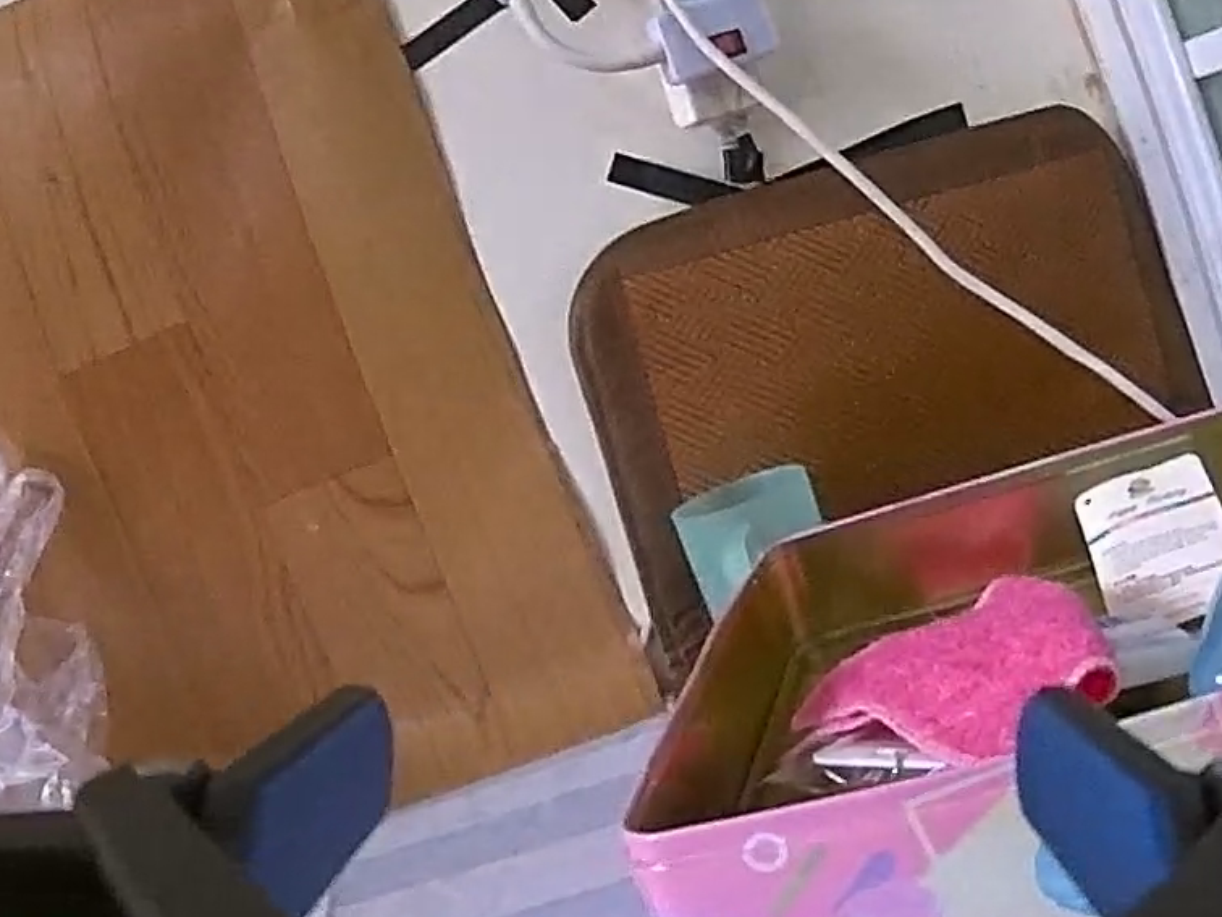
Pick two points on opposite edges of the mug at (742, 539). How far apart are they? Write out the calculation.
True size ≈ 7.4 cm
Endpoints: (689, 562), (819, 508)
Apparent size = √((819 - 689)² + (562 - 508)²) = 141 px
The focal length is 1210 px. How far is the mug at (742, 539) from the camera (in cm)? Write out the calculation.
Distance from the camera = focal length × true size / apparent size = 1210 × 7.4 / 141 = 63.5 cm
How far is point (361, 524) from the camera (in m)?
0.682
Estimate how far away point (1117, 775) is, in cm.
10.3
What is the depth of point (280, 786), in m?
0.103
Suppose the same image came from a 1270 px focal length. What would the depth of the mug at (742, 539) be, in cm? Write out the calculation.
Distance from the camera = focal length × true size / apparent size = 1270 × 7.4 / 141 = 66.7 cm
